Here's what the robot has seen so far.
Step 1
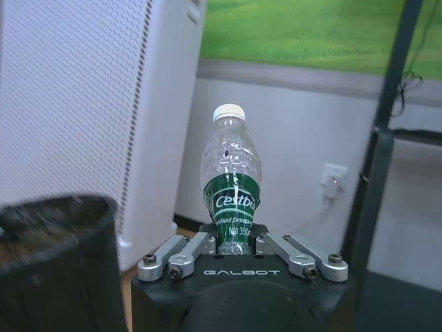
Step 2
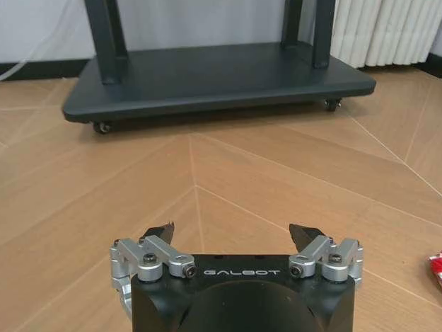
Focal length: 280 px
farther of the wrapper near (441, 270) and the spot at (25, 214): The spot at (25, 214).
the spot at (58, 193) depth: 461 millimeters.
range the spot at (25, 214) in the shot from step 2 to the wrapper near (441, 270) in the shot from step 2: 568 millimeters.
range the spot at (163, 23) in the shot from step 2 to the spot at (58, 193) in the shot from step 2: 655 millimeters.
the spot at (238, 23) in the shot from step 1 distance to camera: 1109 millimeters.
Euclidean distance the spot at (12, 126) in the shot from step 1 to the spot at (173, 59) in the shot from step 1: 553 millimeters.
